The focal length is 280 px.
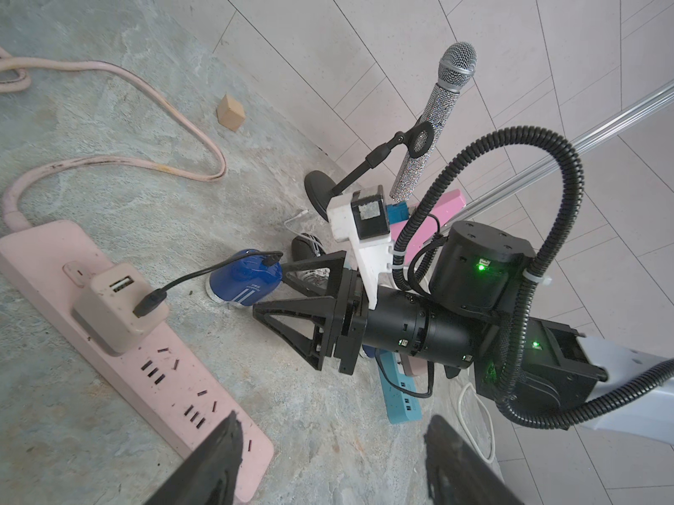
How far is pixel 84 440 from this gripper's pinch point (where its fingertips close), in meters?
0.17

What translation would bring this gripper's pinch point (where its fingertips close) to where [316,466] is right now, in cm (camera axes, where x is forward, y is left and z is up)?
(19.4, 2.0, -15.5)

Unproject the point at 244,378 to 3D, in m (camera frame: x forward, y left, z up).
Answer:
(0.272, 0.091, -0.116)

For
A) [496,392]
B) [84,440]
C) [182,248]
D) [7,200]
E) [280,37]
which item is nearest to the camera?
[84,440]

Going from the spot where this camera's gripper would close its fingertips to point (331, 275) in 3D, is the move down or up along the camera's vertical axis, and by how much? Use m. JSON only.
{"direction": "up", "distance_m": 0.031}

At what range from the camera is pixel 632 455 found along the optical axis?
1.928 ft

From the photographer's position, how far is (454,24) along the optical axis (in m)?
0.56

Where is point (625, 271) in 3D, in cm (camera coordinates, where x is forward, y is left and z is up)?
(70.3, -71.3, -4.4)

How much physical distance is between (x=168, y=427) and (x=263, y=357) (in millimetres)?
111

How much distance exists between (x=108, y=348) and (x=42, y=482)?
70mm

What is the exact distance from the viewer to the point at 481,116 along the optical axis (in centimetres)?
73.6

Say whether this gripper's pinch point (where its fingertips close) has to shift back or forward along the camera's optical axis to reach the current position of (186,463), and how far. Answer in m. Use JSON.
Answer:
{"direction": "back", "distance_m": 0.027}

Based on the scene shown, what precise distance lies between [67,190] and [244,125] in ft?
0.96

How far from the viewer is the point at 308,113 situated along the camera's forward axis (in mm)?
641

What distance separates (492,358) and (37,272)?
0.34 m

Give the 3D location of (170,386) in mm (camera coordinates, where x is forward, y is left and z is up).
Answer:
(207, 125, -94)

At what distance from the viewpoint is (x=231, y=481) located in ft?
0.26

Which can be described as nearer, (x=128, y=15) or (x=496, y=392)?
(x=496, y=392)

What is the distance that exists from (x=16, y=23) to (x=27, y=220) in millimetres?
190

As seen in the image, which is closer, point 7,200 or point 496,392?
point 7,200

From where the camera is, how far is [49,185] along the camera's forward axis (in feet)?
0.71

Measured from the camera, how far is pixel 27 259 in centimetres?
17.7

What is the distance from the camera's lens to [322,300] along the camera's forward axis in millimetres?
251

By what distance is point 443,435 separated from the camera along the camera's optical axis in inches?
3.17

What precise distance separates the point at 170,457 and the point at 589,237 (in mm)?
1008

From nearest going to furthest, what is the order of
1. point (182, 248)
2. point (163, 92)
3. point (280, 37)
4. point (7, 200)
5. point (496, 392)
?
point (7, 200) → point (496, 392) → point (182, 248) → point (163, 92) → point (280, 37)

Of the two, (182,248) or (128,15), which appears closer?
(182,248)
